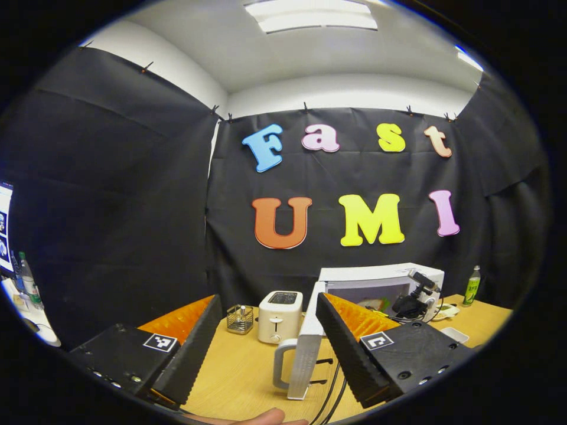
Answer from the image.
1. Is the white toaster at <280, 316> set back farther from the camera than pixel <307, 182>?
no
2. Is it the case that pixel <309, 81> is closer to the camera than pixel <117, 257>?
no
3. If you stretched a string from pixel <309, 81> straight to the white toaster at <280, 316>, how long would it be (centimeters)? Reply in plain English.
In the real scene, pixel <309, 81> and the white toaster at <280, 316> are separated by 253.0cm, point to point.
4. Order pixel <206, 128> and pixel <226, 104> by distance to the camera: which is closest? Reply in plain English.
Looking at pixel <206, 128> and pixel <226, 104>, what sits nearer the lens is pixel <206, 128>.
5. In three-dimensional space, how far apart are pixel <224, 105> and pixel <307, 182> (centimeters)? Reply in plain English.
Taking depth into account, pixel <224, 105> and pixel <307, 182> are 178.1cm apart.
